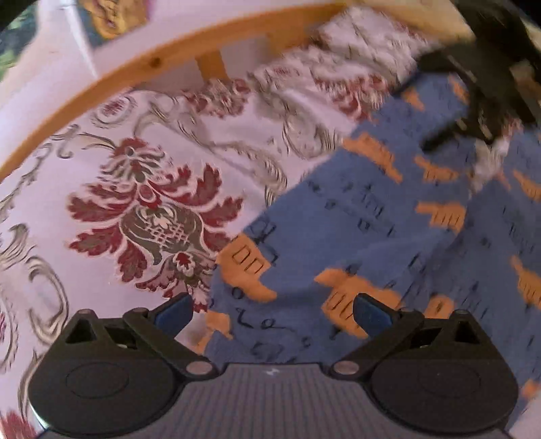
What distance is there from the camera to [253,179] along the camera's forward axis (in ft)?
0.861

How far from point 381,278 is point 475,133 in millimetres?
160

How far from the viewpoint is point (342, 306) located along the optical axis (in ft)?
0.605

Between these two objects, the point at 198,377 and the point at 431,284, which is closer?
the point at 198,377

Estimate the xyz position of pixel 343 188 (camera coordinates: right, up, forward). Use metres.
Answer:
(0.074, 0.049, 0.256)

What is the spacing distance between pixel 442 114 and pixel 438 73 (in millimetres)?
176

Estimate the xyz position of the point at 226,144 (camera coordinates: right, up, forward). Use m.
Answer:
(-0.064, 0.123, 0.321)

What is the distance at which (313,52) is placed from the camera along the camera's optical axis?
0.451 metres

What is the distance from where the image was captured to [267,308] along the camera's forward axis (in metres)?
0.192

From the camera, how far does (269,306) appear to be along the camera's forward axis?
0.193 m

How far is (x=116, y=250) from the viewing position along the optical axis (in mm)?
170

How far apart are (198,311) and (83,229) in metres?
0.119

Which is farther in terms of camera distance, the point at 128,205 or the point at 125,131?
the point at 125,131

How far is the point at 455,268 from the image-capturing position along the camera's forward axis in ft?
0.648

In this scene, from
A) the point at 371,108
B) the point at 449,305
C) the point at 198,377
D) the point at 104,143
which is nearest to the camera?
the point at 198,377

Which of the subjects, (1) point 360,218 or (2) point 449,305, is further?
(1) point 360,218

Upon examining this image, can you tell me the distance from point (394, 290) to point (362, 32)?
0.561 meters

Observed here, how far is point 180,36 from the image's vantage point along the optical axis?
36.6 centimetres

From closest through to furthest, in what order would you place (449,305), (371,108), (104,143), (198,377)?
(198,377) → (449,305) → (104,143) → (371,108)

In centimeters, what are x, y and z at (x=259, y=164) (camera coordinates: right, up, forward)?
(-1.8, 8.7, 30.5)

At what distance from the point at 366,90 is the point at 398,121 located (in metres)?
0.077

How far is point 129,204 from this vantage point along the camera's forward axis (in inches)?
7.72

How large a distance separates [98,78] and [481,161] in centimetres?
66.2
